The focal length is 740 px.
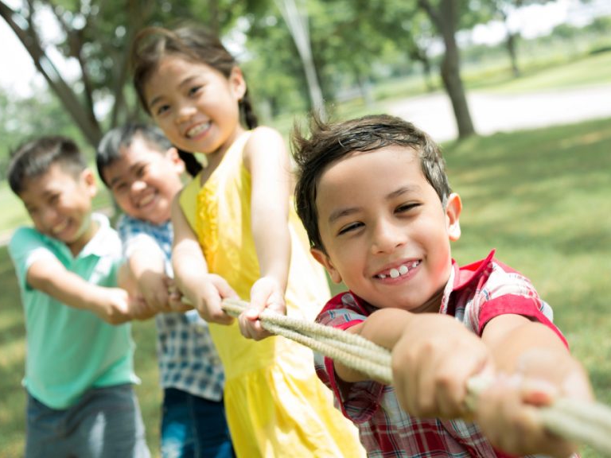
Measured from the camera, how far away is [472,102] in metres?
29.8

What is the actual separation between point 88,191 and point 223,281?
4.04ft

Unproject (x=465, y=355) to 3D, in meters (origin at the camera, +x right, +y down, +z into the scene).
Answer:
(0.19, 0.15, 0.89)

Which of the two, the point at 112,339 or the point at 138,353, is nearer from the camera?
the point at 112,339

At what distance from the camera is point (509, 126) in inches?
679

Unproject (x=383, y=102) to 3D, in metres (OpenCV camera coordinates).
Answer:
(5.29, -8.65, 50.43)

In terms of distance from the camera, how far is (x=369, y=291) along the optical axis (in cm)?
143

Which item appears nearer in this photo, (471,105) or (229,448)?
(229,448)

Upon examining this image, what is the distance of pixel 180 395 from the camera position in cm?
267

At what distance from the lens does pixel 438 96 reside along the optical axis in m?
41.9

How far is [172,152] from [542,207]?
212 inches

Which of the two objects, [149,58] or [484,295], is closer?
[484,295]

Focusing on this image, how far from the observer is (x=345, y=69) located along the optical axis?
157 feet

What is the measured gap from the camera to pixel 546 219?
22.4 feet

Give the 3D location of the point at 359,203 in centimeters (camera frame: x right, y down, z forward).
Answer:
(10, -5, 139)

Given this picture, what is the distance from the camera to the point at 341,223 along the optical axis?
1.41 m

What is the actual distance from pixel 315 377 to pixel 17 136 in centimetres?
6285

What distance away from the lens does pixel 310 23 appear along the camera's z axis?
35346 mm

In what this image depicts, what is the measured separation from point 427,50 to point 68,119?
45526mm

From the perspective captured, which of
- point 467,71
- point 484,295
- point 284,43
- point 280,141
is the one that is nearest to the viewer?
point 484,295

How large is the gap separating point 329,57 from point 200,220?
3556cm

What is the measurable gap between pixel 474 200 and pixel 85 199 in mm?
6504

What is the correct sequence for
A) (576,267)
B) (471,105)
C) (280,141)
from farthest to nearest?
(471,105) > (576,267) > (280,141)
